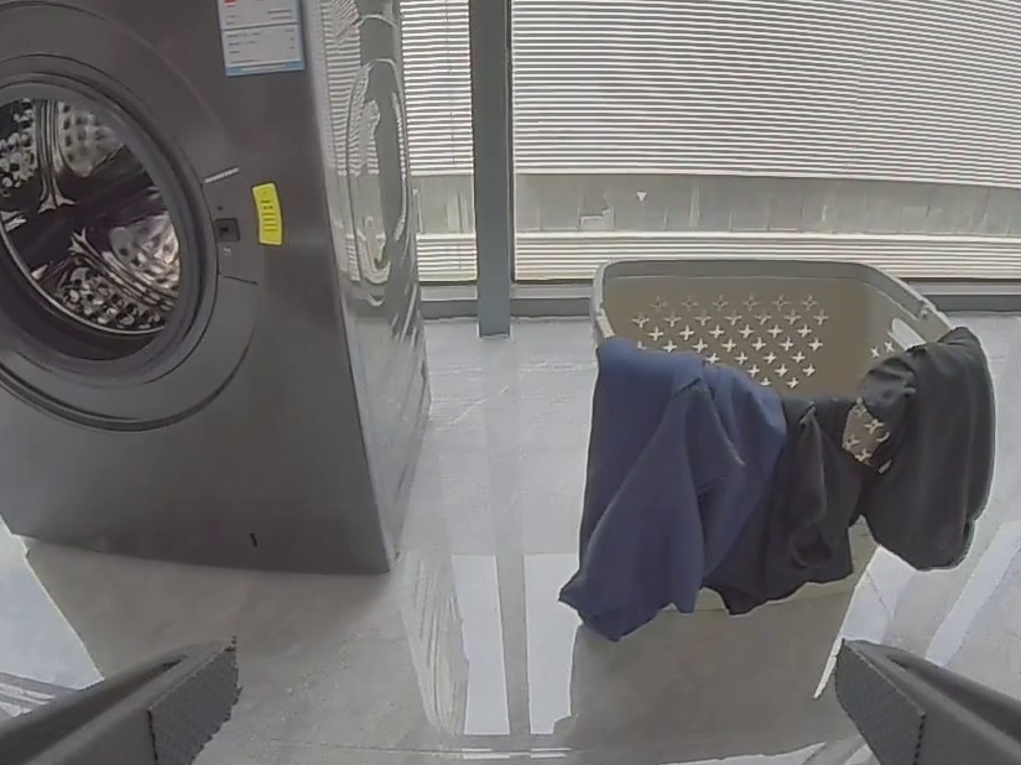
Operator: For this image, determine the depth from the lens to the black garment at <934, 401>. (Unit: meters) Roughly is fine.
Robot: Approx. 0.52 m
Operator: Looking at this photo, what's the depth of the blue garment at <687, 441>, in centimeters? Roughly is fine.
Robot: Approx. 52 cm
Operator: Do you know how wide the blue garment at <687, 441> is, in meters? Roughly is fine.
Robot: Approx. 0.16 m
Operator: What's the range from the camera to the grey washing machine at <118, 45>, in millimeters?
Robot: Approx. 460 mm
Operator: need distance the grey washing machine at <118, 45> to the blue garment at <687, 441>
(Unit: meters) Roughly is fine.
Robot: Approx. 0.58 m
